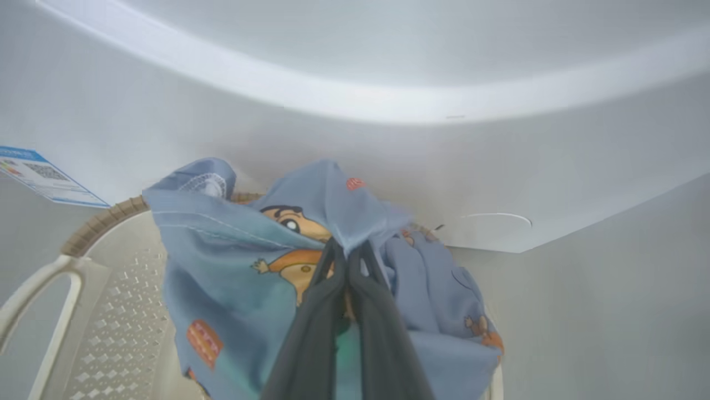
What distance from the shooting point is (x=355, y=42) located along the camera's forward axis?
13.7 centimetres

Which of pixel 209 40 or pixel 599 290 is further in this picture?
pixel 599 290

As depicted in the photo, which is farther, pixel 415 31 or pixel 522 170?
pixel 522 170

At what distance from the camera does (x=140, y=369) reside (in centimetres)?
23.3

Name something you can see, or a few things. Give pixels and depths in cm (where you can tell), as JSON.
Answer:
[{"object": "white loop handle", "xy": [33, 303]}, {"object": "blue label", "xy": [47, 178], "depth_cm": 24.1}]

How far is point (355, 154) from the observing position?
0.190 metres

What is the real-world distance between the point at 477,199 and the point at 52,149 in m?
0.343

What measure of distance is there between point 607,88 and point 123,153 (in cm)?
30.9

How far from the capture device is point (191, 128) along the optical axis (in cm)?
17.2

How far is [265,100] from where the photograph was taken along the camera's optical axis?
6.08 inches

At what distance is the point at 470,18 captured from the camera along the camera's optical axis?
0.408 ft

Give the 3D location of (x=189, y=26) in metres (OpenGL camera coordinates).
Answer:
(-0.079, 0.081, -0.129)

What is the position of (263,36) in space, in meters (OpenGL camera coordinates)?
(-0.044, 0.078, -0.135)

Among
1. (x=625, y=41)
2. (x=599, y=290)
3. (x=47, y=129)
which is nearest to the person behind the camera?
(x=625, y=41)

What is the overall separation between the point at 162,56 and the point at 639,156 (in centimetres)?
29.6

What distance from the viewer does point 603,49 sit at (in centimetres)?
12.8

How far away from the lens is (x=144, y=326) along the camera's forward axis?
0.242 meters

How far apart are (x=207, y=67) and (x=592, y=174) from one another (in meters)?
0.265
